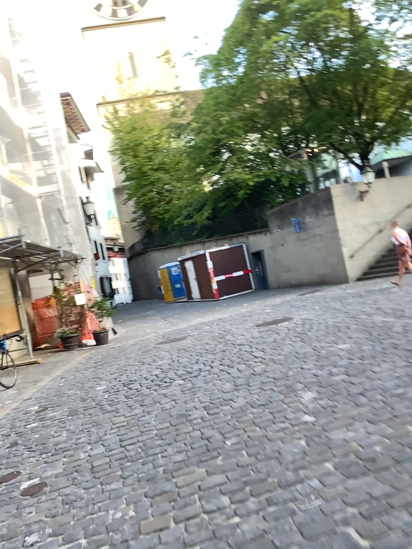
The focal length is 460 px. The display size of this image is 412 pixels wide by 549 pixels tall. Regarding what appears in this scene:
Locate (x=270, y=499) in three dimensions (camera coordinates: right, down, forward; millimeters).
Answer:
(353, 1248, 2455)

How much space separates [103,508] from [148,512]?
0.35m

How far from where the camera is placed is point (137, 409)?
4.69 meters

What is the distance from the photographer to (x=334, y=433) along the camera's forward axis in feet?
10.2

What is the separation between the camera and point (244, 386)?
474cm

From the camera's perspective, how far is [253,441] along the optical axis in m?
3.27

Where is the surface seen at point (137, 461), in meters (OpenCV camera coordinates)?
(-0.51, 1.44, 3.40)

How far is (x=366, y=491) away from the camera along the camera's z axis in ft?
7.68

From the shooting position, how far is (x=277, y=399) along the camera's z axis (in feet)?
13.5

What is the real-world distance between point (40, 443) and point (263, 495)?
2595mm

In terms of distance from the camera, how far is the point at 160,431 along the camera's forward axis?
3918mm

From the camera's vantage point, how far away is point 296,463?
9.19 ft

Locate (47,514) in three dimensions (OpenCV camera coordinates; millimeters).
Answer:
(-994, 1552, 2867)

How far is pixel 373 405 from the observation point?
11.4ft
